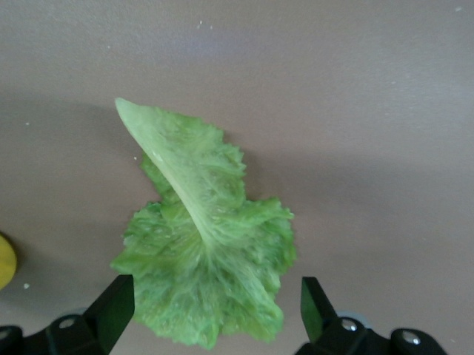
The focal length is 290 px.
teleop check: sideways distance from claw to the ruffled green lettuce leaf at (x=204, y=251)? Left: 1.0cm.
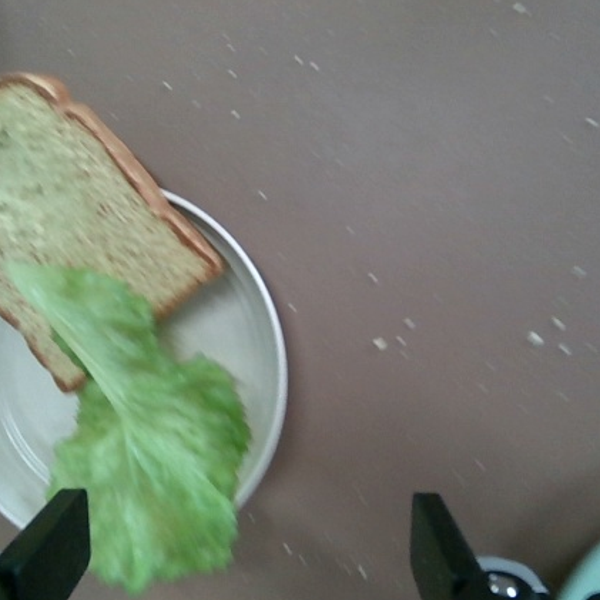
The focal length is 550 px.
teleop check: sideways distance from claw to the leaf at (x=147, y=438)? Left: 5.1cm.
